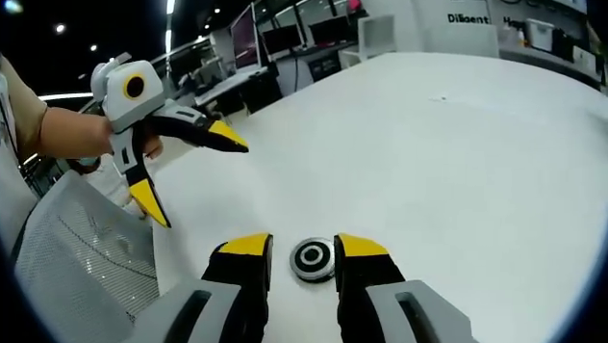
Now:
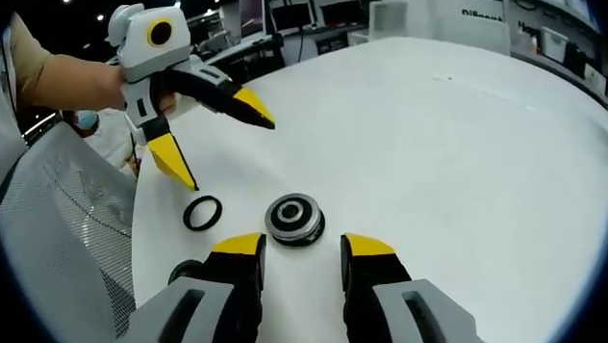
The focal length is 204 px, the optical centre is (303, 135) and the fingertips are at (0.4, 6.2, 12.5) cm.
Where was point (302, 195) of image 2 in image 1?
[318, 238]
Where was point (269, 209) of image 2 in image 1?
[294, 251]
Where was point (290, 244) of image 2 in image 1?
[311, 281]
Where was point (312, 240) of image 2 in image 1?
[329, 277]
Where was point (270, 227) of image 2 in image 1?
[293, 267]
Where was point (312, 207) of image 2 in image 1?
[329, 248]
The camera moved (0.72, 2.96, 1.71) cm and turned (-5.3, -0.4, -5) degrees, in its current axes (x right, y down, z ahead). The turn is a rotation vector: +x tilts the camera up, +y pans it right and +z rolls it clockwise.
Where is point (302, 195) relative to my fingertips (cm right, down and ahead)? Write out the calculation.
In image 1: (318, 238)
Lens distortion: too large to triangulate
Estimated depth ≈ 15.4 cm
Right of the camera = (x - centre x) · depth / focal length = (302 - 303) · 15.4 / 204 = -0.1 cm
Down from the camera = (y - centre y) · depth / focal length = (195 - 135) · 15.4 / 204 = 4.5 cm
Offset = (right, down, depth) - fingertips = (-0.1, 4.5, 15.4) - (0.4, 6.2, 12.5) = (-0.5, -1.7, 2.9) cm
Between the fingers? no
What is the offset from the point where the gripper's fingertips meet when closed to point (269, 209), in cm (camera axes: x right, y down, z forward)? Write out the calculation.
In image 1: (294, 251)
Lens distortion: too large to triangulate
Estimated depth ≈ 14.9 cm
Right of the camera ≈ -2.6 cm
Down from the camera ≈ 5.7 cm
Offset = (right, down, depth) - fingertips = (-2.6, 5.7, 14.9) - (0.4, 6.2, 12.5) = (-3.0, -0.5, 2.4) cm
Between the fingers? no
